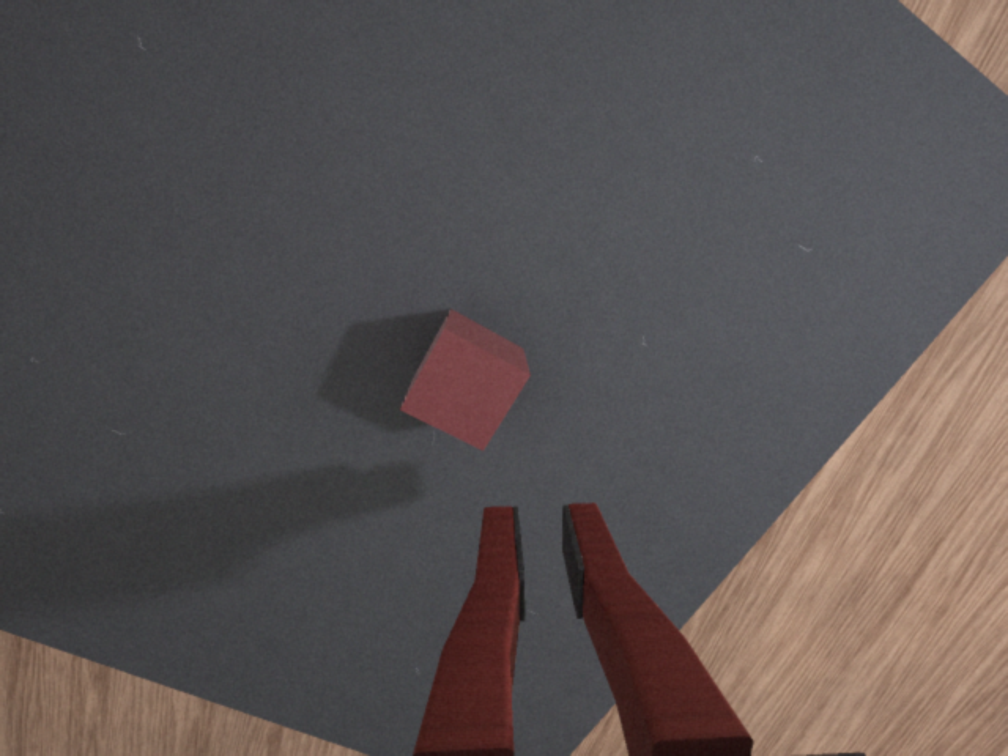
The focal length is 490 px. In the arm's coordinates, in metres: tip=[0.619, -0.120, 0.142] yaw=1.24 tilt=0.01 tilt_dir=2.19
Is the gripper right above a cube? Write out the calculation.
Cube: at (466, 380)
Spot straight below the gripper: (526, 448)
Gap right in the image: about -0.021 m
Gap up in the image: about 0.042 m
Image right, in the arm's axes = (cos(yaw), sin(yaw)) = (cos(1.24), sin(1.24)) = (0.325, 0.946)
Image up, in the arm's axes = (-sin(yaw), cos(yaw)) = (-0.946, 0.325)
Move = gap right * image right + gap up * image up = -0.021 * (0.325, 0.946) + 0.042 * (-0.946, 0.325) = (-0.047, -0.006) m
Target = tip + move = (0.619, -0.120) + (-0.047, -0.006) = (0.572, -0.126) m
Distance to move = sqrt((-0.047)^2 + (-0.006)^2) = 0.047 m
Lined up (within 0.02 m)? 0.047 >= 0.02, so no
